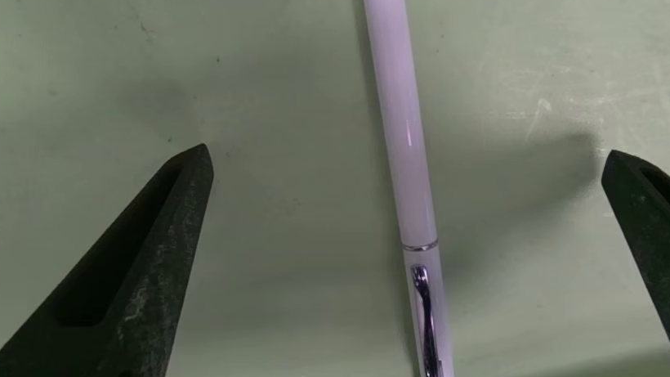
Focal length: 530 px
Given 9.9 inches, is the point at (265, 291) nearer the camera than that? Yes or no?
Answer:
Yes.
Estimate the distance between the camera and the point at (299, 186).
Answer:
About 5.3 inches.
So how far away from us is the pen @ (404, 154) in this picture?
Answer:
About 4.9 inches.
